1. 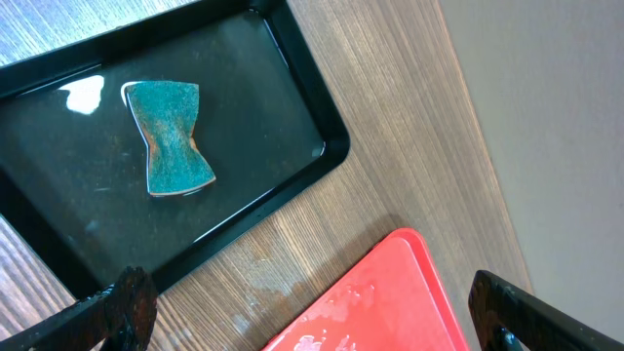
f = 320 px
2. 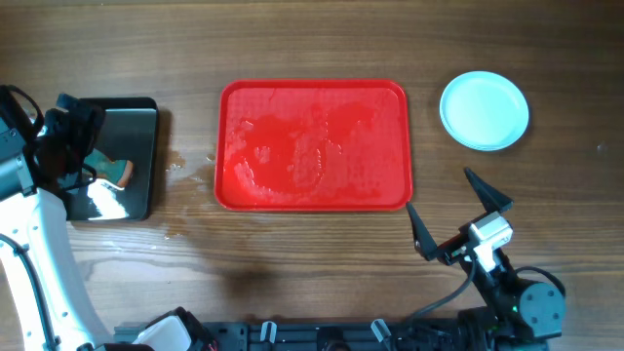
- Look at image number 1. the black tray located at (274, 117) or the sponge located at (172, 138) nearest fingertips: sponge
